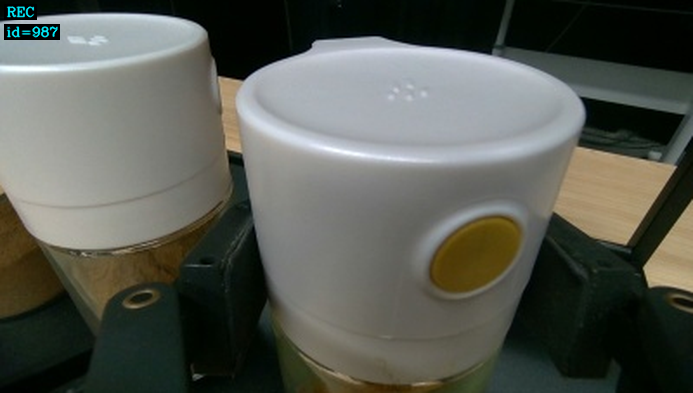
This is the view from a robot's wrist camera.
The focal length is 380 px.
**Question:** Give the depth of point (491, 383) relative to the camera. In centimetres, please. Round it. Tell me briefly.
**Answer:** Its depth is about 15 cm.

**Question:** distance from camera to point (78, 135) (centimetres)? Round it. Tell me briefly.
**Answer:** The camera is 8 cm from point (78, 135).

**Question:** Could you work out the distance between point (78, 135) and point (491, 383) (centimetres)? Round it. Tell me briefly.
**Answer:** Roughly 16 cm in a straight line.

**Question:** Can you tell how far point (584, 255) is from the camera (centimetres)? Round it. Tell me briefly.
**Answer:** 7 cm from the camera.

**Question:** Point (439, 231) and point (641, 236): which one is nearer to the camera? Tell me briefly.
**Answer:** Point (439, 231) is nearer the lens.

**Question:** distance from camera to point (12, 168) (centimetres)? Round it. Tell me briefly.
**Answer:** Point (12, 168) sits about 8 cm away.

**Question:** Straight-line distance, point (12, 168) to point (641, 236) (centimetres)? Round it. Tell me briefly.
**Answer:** Roughly 28 cm.

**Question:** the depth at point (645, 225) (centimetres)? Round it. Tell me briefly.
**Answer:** It's roughly 21 cm from the lens.

